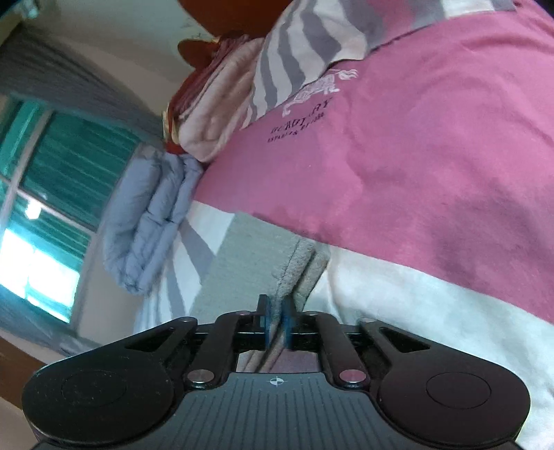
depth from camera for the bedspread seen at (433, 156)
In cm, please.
12.5 centimetres
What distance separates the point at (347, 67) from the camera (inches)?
11.6 inches
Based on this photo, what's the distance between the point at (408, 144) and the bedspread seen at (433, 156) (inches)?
1.0 inches
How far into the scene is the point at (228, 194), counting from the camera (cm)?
46.8 centimetres
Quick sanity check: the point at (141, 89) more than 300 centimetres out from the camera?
no
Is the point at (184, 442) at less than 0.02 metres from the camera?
no
